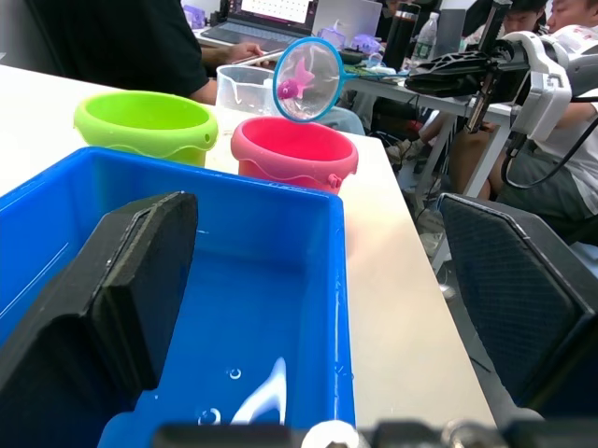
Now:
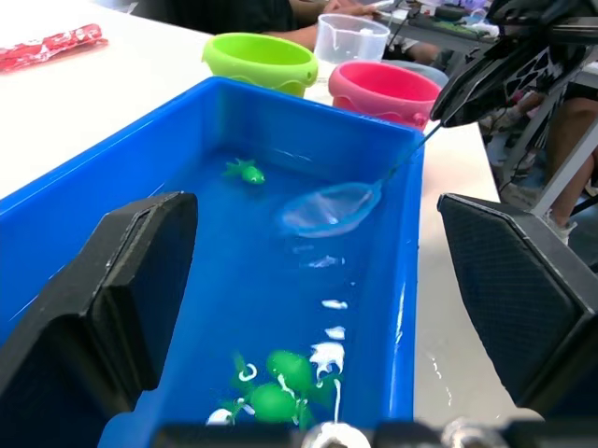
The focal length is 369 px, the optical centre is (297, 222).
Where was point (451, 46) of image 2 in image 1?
[354, 86]
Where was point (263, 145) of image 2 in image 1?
hidden
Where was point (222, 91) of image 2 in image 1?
[100, 163]
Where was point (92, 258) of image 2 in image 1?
on the gripper
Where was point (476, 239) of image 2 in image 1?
on the gripper
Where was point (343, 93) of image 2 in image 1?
[248, 157]
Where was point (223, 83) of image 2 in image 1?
[100, 154]
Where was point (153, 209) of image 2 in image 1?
on the gripper
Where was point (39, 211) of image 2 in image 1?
out of view
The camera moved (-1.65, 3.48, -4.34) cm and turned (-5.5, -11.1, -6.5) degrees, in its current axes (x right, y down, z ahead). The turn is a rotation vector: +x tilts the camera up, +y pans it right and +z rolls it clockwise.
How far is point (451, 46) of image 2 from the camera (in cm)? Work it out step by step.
Same point in image 1: (354, 86)
Lens distortion: small
With the camera's turn undone = (354, 86) rotated by (5.5, 11.1, 6.5) degrees = (454, 47)
Disparity in x = 454 − 451 = 3 px, too small to triangulate
Depth by eye ≈ 101.3 cm
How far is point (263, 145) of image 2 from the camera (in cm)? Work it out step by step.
Same point in image 1: hidden, so can't triangulate
Depth by eye ≈ 33.0 cm
